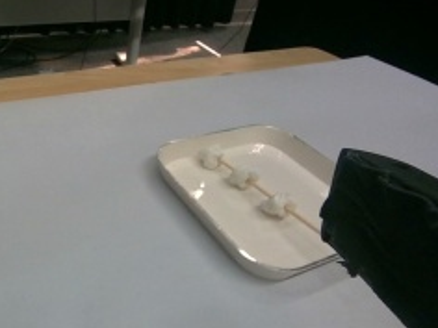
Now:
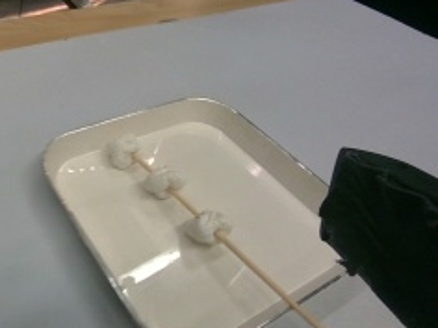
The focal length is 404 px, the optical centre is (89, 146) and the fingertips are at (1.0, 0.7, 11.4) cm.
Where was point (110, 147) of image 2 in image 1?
[202, 153]
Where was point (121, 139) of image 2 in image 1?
[211, 147]
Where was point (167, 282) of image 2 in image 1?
[251, 237]
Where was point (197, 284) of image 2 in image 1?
[272, 241]
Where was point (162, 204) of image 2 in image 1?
[243, 193]
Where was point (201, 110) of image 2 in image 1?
[266, 134]
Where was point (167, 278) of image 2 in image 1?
[251, 235]
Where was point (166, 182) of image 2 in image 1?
[246, 175]
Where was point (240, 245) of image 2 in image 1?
[304, 216]
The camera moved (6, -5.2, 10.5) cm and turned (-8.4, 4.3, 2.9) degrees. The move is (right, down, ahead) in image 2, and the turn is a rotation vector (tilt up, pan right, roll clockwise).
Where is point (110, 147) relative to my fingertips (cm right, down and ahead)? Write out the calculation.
In image 1: (202, 153)
Lens distortion: small
Without the rotation = (202, 153) rotated by (8.4, -4.3, -2.9) degrees = (169, 89)
Disparity in x = 169 - 110 = 59 px
Pixels from centre = 169 - 89 = 80 px
Depth = (focal length * move right - pixels from centre * move ahead) / disparity = (404 * 6 - 80 * 10.5) / 59 = (2424 - 840) / 59 = 1584 / 59 = 26.8 cm
Right of the camera = (x - centre x) * depth / focal length = (110 - 89) * 26.8 / 404 = 1.4 cm
Down from the camera = (y - centre y) * depth / focal length = (147 - 146) * 26.8 / 404 = 0.1 cm
Offset = (right, down, depth) - fingertips = (1.4, 0.1, 26.8) - (1.0, 0.7, 11.4) = (0.4, -0.6, 15.4) cm
Between the fingers? no
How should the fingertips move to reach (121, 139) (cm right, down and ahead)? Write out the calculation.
In image 1: (211, 147)
Lens distortion: small
Without the rotation = (211, 147) rotated by (8.4, -4.3, -2.9) degrees = (178, 83)
Disparity in x = 178 - 121 = 57 px
Pixels from centre = 178 - 89 = 89 px
Depth = (focal length * move right - pixels from centre * move ahead) / disparity = (404 * 6 - 89 * 10.5) / 57 = (2424 - 934.5) / 57 = 1489.5 / 57 = 26.1 cm
Right of the camera = (x - centre x) * depth / focal length = (121 - 89) * 26.1 / 404 = 2.1 cm
Down from the camera = (y - centre y) * depth / focal length = (139 - 146) * 26.1 / 404 = -0.5 cm
Offset = (right, down, depth) - fingertips = (2.1, -0.5, 26.1) - (1.0, 0.7, 11.4) = (1.1, -1.2, 14.7) cm
Between the fingers? no
